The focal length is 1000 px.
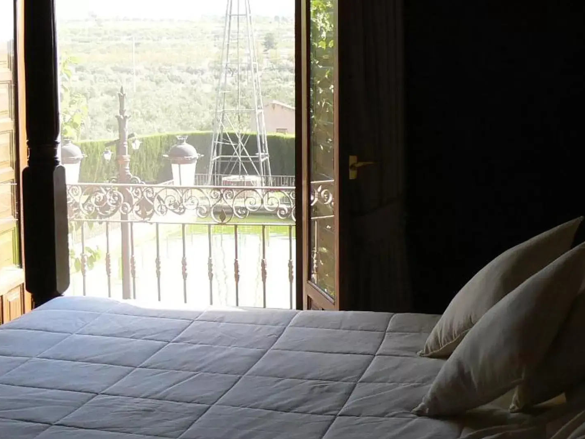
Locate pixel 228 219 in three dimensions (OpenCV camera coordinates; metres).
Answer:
(-0.48, 0.00, 7.50)

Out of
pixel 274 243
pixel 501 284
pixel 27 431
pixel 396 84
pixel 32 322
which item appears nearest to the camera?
pixel 27 431

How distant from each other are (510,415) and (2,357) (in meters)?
1.52

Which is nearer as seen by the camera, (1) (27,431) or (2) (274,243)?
(1) (27,431)

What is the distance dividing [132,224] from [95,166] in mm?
1120

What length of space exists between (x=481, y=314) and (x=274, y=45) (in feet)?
18.4

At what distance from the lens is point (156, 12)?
8606mm

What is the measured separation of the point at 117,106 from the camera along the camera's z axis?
859 centimetres

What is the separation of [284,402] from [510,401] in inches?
22.9

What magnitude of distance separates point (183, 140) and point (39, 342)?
5746 mm

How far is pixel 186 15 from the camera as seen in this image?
853 cm

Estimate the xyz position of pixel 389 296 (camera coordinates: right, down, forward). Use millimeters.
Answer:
(467, 372, 4854)

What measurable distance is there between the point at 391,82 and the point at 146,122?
457 centimetres

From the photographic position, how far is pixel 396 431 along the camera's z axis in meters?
2.36

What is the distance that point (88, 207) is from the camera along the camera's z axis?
7.53m

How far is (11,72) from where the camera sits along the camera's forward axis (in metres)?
5.28

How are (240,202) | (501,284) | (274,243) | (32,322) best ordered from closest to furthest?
(501,284)
(32,322)
(240,202)
(274,243)

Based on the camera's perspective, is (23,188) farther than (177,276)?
No

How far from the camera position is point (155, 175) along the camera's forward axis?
8938mm

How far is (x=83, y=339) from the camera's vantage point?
3219 mm

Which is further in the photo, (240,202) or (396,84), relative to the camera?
(240,202)

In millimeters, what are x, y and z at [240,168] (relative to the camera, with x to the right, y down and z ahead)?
(-431, -426, 8341)

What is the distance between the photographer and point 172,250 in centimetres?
903
